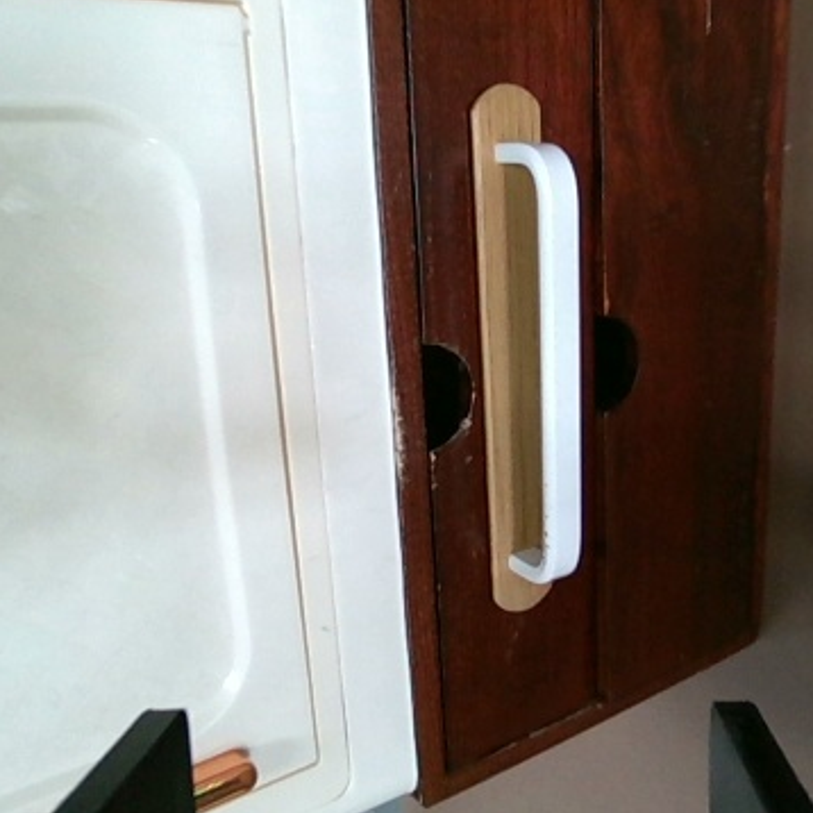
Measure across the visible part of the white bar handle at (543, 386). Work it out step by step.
Real span ≈ 16.3 cm
Edges: (536, 145), (550, 581)
Apparent span = √((550 - 536)² + (581 - 145)²) = 436 px
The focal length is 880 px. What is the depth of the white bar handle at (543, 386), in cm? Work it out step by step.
Depth = focal length × real span / apparent span = 880 × 16.3 / 436 = 32.9 cm
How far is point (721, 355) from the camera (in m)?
0.410
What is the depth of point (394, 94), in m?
0.292
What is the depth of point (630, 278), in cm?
36.7
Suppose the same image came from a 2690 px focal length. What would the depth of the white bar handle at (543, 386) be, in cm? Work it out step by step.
Depth = focal length × real span / apparent span = 2690 × 16.3 / 436 = 100.6 cm
